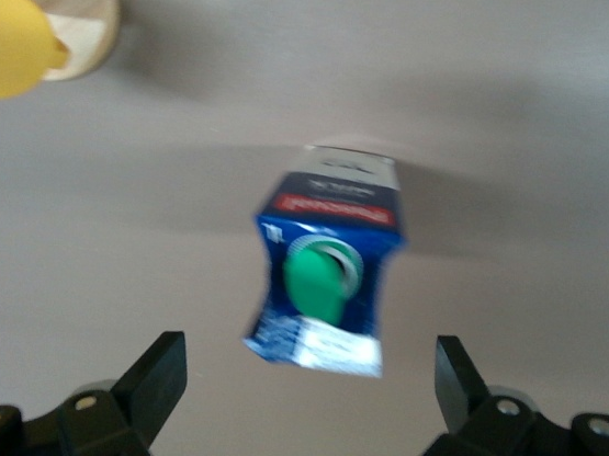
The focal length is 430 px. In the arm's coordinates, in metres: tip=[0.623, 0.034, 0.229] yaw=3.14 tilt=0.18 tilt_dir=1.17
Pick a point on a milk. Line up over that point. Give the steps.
Milk: at (328, 259)
Spot straight below the gripper: (318, 322)
Error right in the image ≈ 0.004 m
Error up in the image ≈ 0.028 m
Image right, in the arm's axes = (cos(yaw), sin(yaw)) = (cos(3.14), sin(3.14)) = (-1.000, 0.002)
Image up, in the arm's axes = (-sin(yaw), cos(yaw)) = (-0.002, -1.000)
Move = error right × image right + error up × image up = 0.004 × (-1.000, 0.002) + 0.028 × (-0.002, -1.000) = (-0.004, -0.028) m
Target = tip + move = (0.623, 0.034) + (-0.004, -0.028) = (0.619, 0.006) m
Distance to move = √((-0.004)² + (-0.028)²) = 0.028 m
Already lined up (within 0.02 m)? 0.028 ≥ 0.02, so no
